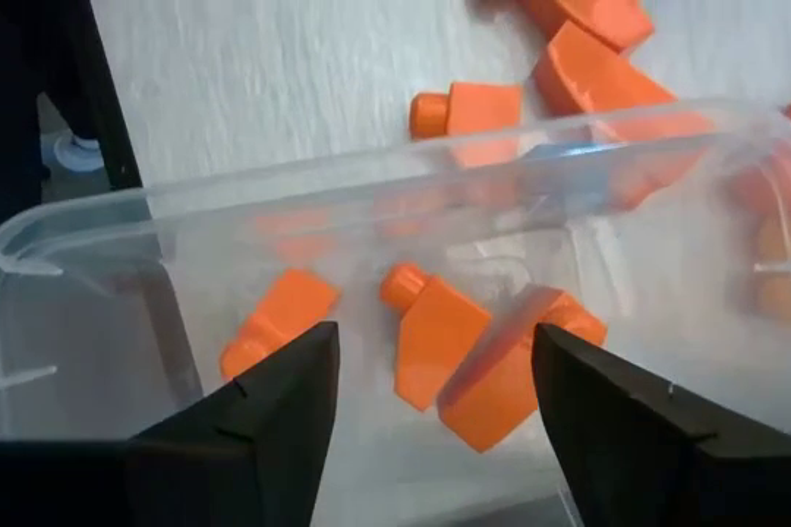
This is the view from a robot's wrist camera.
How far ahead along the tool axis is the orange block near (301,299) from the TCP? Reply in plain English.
Along the tool axis, the orange block near (301,299) sits beyond the tool tip by 135 mm.
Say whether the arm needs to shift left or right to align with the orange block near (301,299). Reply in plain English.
The orange block near (301,299) is positioned to the gripper's left.
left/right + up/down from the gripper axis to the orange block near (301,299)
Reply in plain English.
The alignment correction needed for the orange block near (301,299) in the tool frame is 62 mm left and 52 mm down.
